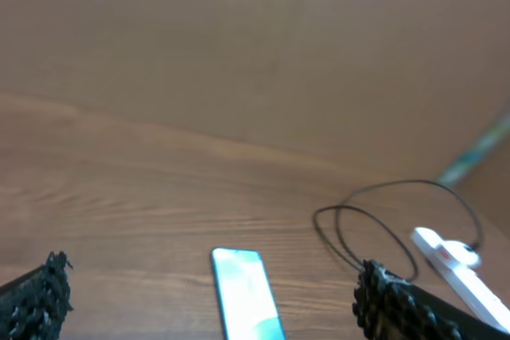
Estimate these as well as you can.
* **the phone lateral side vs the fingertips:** Right.
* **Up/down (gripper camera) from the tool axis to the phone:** Down.
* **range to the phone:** 37.5 cm.
